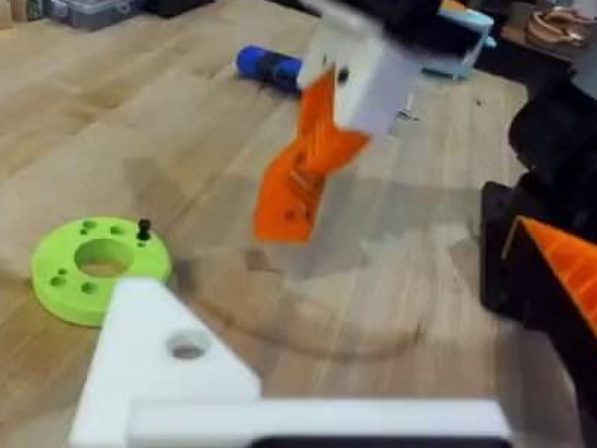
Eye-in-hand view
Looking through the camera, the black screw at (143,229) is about 14.4in away.
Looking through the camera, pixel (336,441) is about 3.4in away.
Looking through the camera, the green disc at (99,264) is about 14.2in away.
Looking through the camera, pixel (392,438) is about 3.4in away.
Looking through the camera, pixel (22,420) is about 10.6in away.
